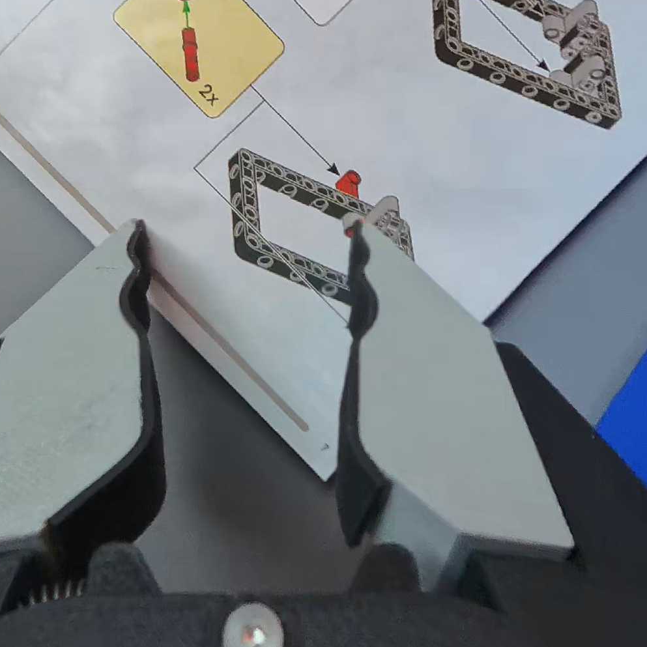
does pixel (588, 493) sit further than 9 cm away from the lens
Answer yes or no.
No
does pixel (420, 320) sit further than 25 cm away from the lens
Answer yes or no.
No
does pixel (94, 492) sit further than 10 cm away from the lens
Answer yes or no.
No
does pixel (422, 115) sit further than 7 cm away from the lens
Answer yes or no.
Yes
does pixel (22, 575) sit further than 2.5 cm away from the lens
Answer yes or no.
Yes
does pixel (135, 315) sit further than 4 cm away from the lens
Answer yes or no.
Yes
